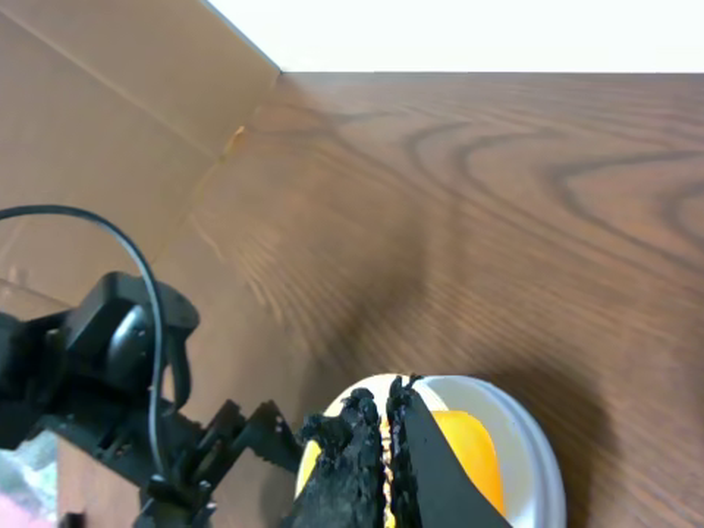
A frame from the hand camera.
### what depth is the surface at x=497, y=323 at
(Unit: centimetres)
35.0 centimetres

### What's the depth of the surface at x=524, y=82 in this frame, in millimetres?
452 millimetres

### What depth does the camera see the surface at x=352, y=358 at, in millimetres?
438 millimetres

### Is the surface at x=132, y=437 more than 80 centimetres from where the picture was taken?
Nope

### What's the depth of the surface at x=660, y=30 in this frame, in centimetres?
32.1 centimetres

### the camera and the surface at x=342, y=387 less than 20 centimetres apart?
Nope

